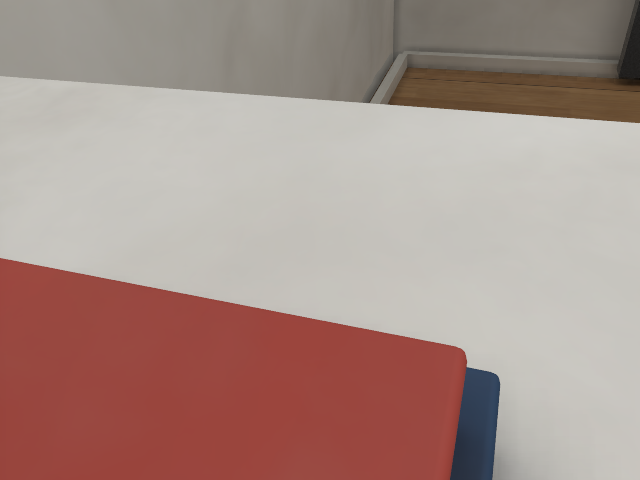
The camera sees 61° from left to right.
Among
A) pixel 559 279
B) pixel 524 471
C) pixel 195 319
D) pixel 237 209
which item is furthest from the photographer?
pixel 237 209

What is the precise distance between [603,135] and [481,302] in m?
0.173

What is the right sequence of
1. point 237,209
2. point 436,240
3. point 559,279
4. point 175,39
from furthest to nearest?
point 175,39, point 237,209, point 436,240, point 559,279

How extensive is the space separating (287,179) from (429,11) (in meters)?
3.060

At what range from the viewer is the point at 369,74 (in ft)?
9.103

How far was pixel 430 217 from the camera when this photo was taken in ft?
0.907

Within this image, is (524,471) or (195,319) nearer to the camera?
(195,319)

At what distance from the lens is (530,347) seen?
20.7 centimetres

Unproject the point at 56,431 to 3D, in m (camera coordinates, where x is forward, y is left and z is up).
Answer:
(0.115, 0.055, -0.040)

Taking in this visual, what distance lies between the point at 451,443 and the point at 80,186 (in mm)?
282

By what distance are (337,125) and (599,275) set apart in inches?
7.60

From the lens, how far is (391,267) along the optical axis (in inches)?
9.77

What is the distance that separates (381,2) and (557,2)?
35.85 inches

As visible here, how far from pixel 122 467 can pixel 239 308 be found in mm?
46

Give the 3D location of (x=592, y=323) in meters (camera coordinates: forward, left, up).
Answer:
(0.214, -0.107, -0.033)

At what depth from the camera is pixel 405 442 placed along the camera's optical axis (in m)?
0.107

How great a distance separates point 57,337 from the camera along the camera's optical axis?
0.136m

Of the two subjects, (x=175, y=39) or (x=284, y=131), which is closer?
(x=284, y=131)

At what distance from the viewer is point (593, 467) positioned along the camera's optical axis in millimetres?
168

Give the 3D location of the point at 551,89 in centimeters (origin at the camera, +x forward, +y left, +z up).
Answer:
(282.9, -119.8, 77.9)

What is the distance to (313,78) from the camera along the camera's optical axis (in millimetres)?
1985

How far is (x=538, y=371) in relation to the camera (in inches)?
7.78

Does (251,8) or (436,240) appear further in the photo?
(251,8)
